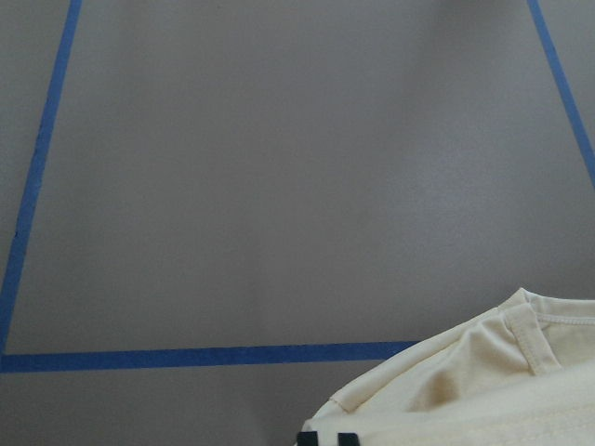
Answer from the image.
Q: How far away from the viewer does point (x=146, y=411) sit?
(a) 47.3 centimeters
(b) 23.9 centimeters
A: b
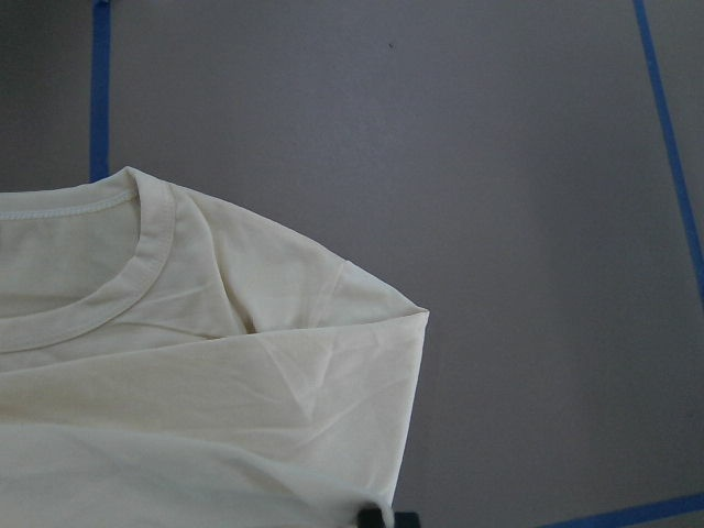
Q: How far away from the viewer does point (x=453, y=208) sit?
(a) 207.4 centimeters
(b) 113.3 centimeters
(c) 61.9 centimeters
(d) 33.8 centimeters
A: d
